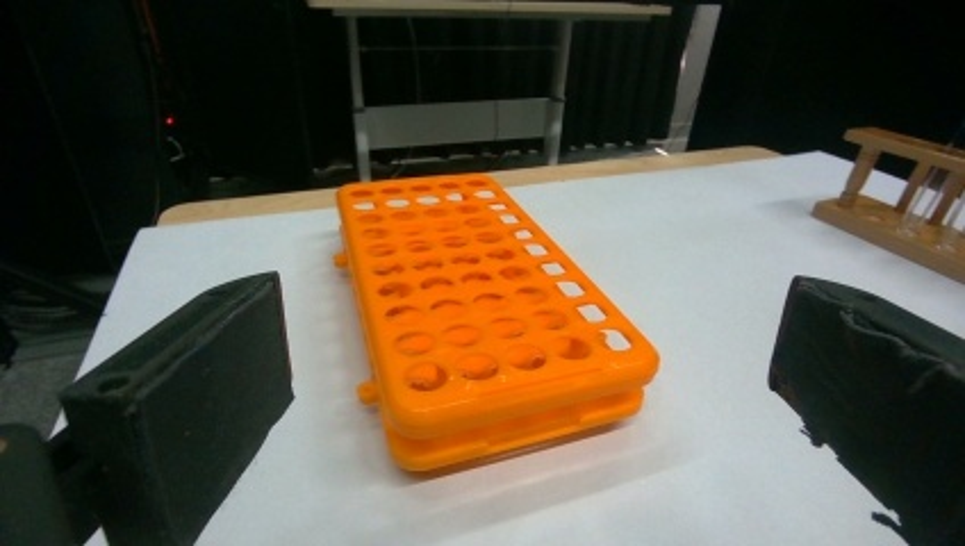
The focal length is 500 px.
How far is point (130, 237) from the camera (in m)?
1.29
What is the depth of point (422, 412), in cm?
19.3
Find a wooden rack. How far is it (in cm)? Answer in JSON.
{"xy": [900, 214], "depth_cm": 45.8}
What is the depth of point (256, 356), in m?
0.08
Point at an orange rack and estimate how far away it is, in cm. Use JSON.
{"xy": [490, 317], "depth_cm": 24.6}
